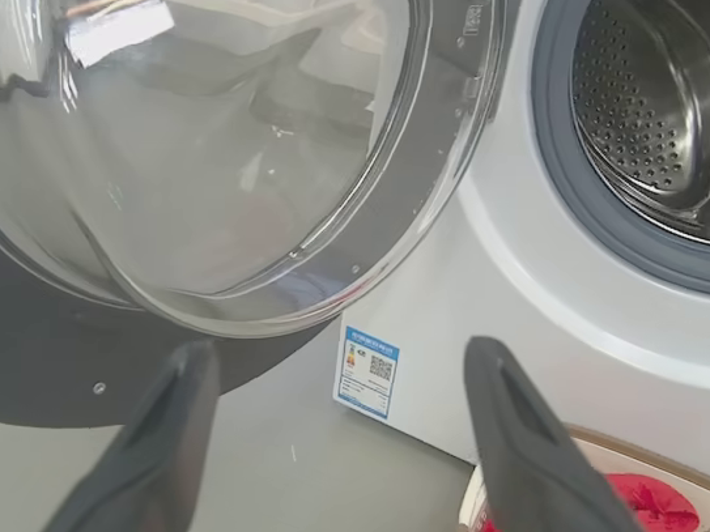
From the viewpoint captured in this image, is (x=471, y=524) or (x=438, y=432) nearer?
(x=471, y=524)

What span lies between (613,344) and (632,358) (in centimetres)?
2.0

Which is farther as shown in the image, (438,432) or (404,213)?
(438,432)

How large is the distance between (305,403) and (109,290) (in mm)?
559

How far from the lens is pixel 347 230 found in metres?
0.438

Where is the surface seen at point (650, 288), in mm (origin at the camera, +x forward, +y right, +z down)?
(554, 259, 20)

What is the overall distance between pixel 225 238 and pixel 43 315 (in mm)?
110

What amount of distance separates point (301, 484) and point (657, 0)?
28.39 inches

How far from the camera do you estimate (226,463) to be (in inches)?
28.31

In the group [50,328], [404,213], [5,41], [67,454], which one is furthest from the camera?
[67,454]

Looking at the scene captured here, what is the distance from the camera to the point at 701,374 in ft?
1.809

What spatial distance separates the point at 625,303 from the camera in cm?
57.0

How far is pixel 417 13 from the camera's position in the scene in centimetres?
39.6

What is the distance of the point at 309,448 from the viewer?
2.460 feet

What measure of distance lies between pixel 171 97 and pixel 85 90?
4.6 cm

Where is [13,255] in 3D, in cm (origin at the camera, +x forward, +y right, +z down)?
(28.1, -15.3, -0.4)

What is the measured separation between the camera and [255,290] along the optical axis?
38.6 cm

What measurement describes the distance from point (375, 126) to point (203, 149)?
0.143 metres

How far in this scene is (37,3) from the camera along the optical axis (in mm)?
234

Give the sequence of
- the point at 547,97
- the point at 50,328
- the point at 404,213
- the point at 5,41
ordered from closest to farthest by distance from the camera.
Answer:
the point at 5,41, the point at 50,328, the point at 404,213, the point at 547,97

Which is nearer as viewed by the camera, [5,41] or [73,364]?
[5,41]

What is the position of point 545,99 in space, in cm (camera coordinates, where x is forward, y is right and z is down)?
(53.2, 15.9, -13.6)

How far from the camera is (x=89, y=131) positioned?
26.5cm
